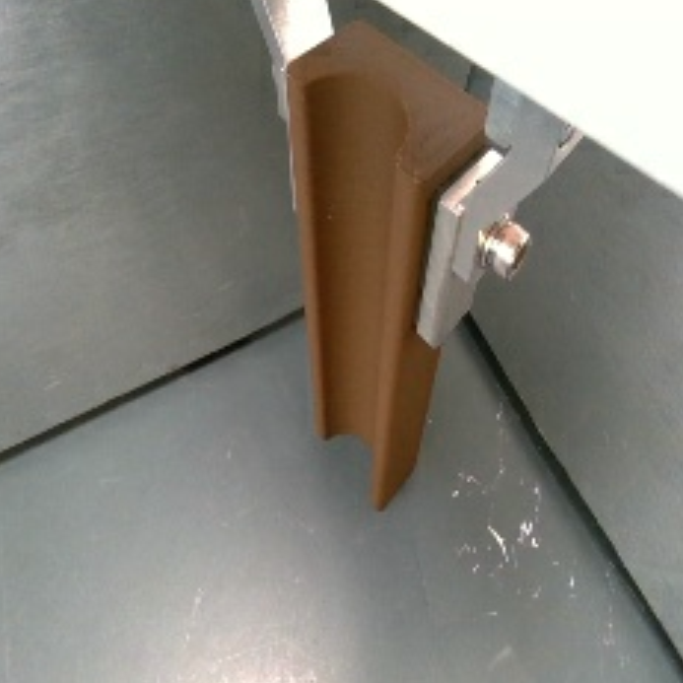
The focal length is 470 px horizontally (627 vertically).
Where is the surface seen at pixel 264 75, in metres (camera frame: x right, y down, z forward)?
(-0.040, -0.104, 0.242)

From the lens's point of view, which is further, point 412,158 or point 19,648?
point 19,648

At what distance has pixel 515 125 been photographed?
0.313 ft

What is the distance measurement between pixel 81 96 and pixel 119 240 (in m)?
0.05

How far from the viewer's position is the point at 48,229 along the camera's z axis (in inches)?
8.63

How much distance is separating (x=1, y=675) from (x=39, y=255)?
0.450ft

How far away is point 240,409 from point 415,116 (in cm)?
16.3

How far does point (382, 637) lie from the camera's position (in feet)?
0.66

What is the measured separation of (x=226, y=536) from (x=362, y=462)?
7.1 centimetres

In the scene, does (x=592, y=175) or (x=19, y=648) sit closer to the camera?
(x=19, y=648)

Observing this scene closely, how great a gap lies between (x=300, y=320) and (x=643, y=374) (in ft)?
0.57

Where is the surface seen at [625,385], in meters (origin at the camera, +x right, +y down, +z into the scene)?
(0.131, 0.015, 0.210)

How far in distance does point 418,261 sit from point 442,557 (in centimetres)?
12.6

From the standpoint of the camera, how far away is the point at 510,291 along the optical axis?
25.0 centimetres

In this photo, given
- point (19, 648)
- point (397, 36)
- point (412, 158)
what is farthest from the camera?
point (397, 36)

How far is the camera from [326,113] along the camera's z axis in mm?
133

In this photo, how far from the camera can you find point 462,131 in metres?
0.12

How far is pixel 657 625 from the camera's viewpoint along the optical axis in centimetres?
20.2

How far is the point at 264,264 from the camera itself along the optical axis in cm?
25.6

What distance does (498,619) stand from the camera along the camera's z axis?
203 millimetres

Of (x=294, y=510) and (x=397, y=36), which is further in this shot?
(x=397, y=36)

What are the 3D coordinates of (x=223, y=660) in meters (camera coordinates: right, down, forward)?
(-0.050, 0.102, 0.195)

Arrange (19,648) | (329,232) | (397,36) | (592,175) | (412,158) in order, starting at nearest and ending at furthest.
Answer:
1. (412,158)
2. (329,232)
3. (19,648)
4. (592,175)
5. (397,36)
